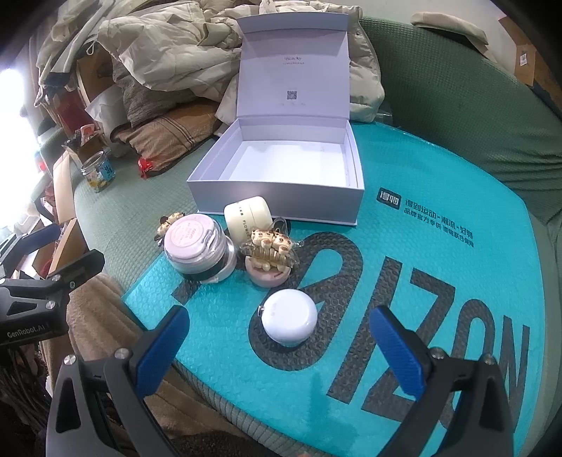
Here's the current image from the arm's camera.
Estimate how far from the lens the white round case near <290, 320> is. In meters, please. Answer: 0.173 meters
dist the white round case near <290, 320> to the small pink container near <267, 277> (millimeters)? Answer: 53 millimeters
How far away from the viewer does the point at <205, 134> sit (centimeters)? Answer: 42.7 centimeters
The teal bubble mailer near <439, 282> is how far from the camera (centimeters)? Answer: 20.8 centimeters
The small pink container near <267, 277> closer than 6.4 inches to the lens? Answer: no
